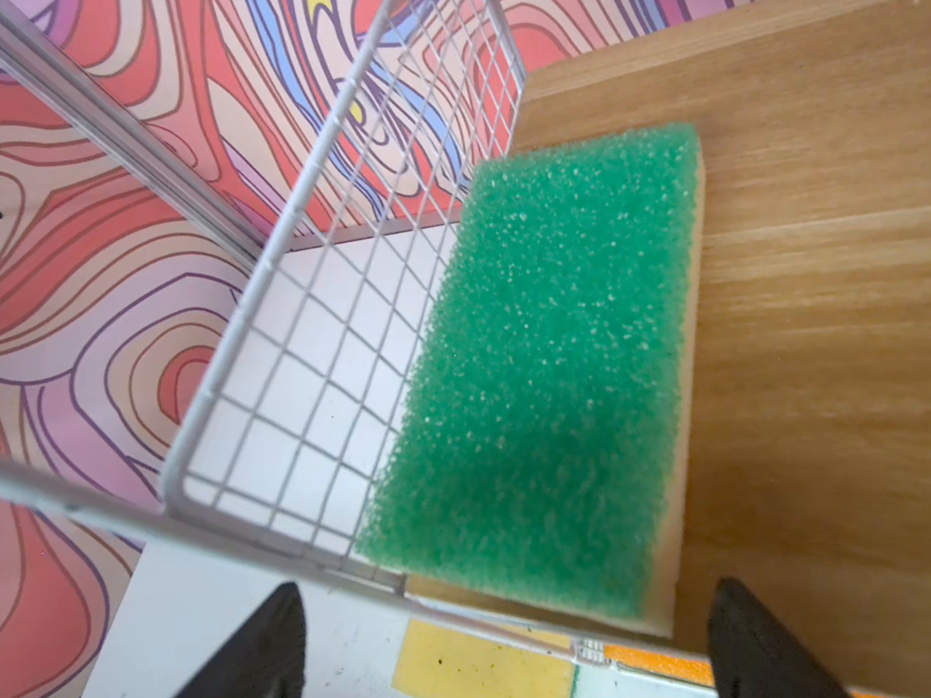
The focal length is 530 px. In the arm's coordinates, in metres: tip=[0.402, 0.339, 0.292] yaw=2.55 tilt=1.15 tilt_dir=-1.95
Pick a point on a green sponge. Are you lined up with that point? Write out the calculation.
Green sponge: pixel (526, 503)
Where the gripper would land if lowered straight down: (520, 619)
Error right in the picture ≈ 0.004 m
Error up in the picture ≈ 0.019 m
Picture right, in the arm's axes = (cos(yaw), sin(yaw)) = (cos(2.55), sin(2.55)) = (-0.830, 0.558)
Picture up, in the arm's axes = (-sin(yaw), cos(yaw)) = (-0.558, -0.830)
Move = error right * picture right + error up * picture up = 0.004 * (-0.830, 0.558) + 0.019 * (-0.558, -0.830) = (-0.014, -0.014) m
New position = tip + move = (0.402, 0.339) + (-0.014, -0.014) = (0.388, 0.325) m
Length of the move = sqrt((-0.014)^2 + (-0.014)^2) = 0.01980 m
Lined up (within 0.02 m)? 0.01980 < 0.02, so yes
